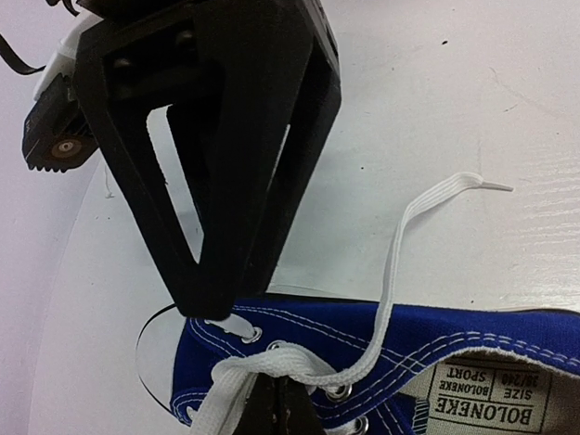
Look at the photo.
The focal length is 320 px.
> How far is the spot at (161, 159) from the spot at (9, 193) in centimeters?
30.8 centimetres.
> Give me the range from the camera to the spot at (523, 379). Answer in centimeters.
8.6 centimetres.
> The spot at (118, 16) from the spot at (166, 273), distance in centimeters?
7.0 centimetres.
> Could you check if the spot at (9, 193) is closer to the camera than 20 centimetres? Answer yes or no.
No.
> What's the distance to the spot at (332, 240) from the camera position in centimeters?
18.0 centimetres.
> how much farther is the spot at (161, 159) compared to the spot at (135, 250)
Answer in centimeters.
4.7 centimetres.
